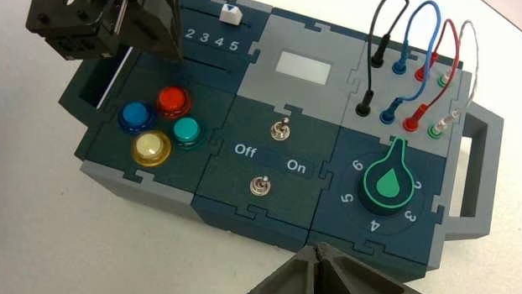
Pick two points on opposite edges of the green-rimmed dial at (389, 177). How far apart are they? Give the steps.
Actual size ≈ 4.1 cm
Endpoints: (373, 162), (411, 198)
Size in pixels = √((411 − 373)² + (198 − 162)²) = 52 px
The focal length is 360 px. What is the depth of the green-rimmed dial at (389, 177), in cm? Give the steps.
Depth = focal length × actual size / size in pixels = 360 × 4.1 / 52 = 28.4 cm
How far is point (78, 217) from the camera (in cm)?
37.2
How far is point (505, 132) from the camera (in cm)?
42.4
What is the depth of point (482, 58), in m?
0.455
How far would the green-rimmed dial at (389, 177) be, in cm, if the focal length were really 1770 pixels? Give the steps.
Depth = focal length × actual size / size in pixels = 1770 × 4.1 / 52 = 139.6 cm
